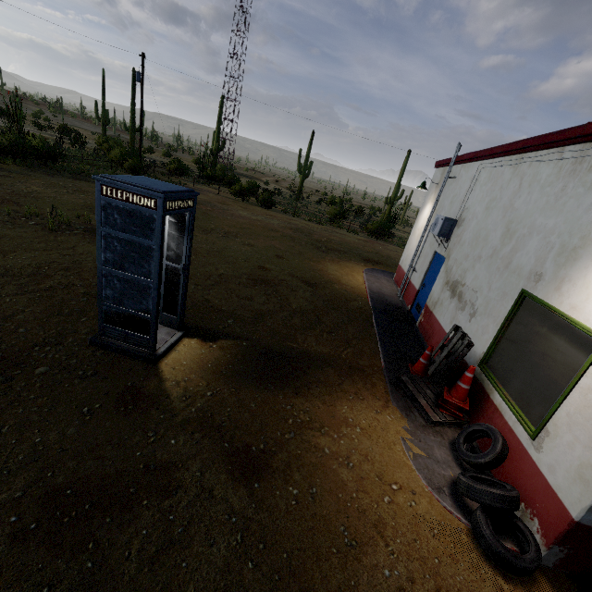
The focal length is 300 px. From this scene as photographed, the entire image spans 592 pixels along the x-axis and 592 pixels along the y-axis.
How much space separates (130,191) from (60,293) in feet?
11.9

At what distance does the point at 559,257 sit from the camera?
14.2 ft

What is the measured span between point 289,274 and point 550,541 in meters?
8.76

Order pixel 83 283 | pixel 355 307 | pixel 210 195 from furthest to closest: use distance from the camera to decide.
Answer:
1. pixel 210 195
2. pixel 355 307
3. pixel 83 283

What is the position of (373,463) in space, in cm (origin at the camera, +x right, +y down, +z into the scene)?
(108, 234, 412)

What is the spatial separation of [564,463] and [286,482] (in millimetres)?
3231

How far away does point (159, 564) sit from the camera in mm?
2617

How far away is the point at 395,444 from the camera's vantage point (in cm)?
455

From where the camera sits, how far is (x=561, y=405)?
3654 mm

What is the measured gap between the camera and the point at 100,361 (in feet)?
15.2

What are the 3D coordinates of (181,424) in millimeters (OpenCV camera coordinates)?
(-1527, 1713, 3957)

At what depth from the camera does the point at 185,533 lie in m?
2.87

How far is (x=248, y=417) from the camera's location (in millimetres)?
4324

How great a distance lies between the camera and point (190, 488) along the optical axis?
323cm

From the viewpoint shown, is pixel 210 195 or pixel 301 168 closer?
pixel 210 195

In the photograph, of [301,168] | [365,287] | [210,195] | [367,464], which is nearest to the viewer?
[367,464]

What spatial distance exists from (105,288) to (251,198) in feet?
96.1

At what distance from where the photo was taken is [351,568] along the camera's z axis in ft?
9.61

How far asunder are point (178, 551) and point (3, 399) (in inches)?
114

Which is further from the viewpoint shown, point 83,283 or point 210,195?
point 210,195

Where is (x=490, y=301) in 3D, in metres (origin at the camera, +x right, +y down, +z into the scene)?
(3.75, 0.10, 5.70)

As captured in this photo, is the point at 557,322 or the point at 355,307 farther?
the point at 355,307

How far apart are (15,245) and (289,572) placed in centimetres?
937
